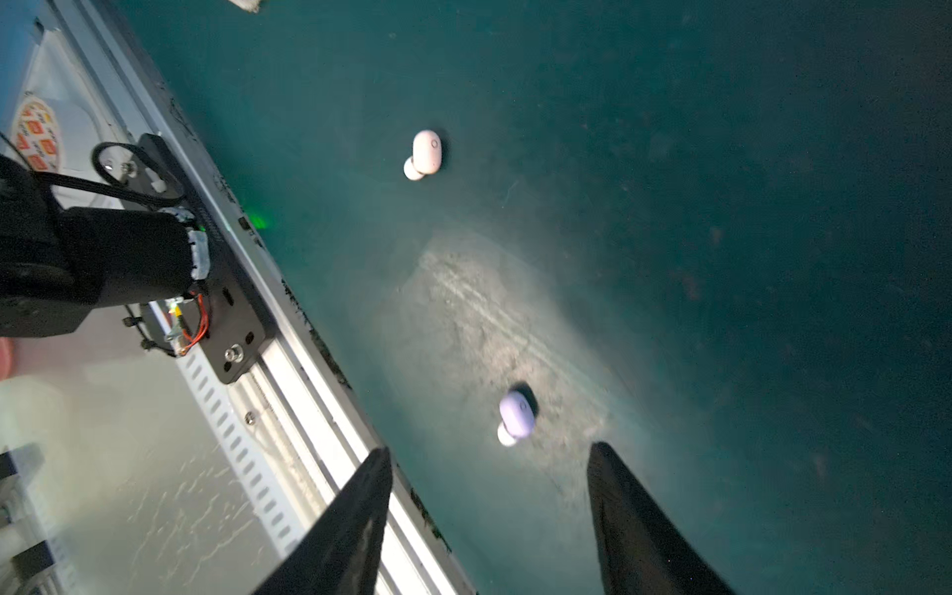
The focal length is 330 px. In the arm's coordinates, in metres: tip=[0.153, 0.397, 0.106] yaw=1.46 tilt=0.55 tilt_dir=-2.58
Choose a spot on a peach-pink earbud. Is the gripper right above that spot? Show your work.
Peach-pink earbud: at (427, 152)
Spot straight below the gripper: (536, 363)
Error right in the picture ≈ -0.057 m
Error up in the picture ≈ 0.106 m
Picture right, in the arm's axes = (cos(yaw), sin(yaw)) = (cos(1.46), sin(1.46)) = (0.111, 0.994)
Picture up, in the arm's axes = (-sin(yaw), cos(yaw)) = (-0.994, 0.111)
Move = error right * picture right + error up * picture up = -0.057 * (0.111, 0.994) + 0.106 * (-0.994, 0.111) = (-0.112, -0.045) m
Target = tip + move = (0.153, 0.397) + (-0.112, -0.045) = (0.041, 0.352) m
Distance to move = sqrt((-0.112)^2 + (-0.045)^2) = 0.121 m
Lined up (within 0.02 m)? 0.121 >= 0.02, so no
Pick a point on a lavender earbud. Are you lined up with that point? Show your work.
Lavender earbud: at (517, 414)
Spot straight below the gripper: (536, 363)
Error right in the picture ≈ -0.007 m
Error up in the picture ≈ -0.022 m
Picture right, in the arm's axes = (cos(yaw), sin(yaw)) = (cos(1.46), sin(1.46)) = (0.111, 0.994)
Picture up, in the arm's axes = (-sin(yaw), cos(yaw)) = (-0.994, 0.111)
Move = error right * picture right + error up * picture up = -0.007 * (0.111, 0.994) + (-0.022) * (-0.994, 0.111) = (0.021, -0.009) m
Target = tip + move = (0.153, 0.397) + (0.021, -0.009) = (0.174, 0.388) m
Distance to move = sqrt(0.021^2 + (-0.009)^2) = 0.023 m
Lined up (within 0.02 m)? 0.023 >= 0.02, so no
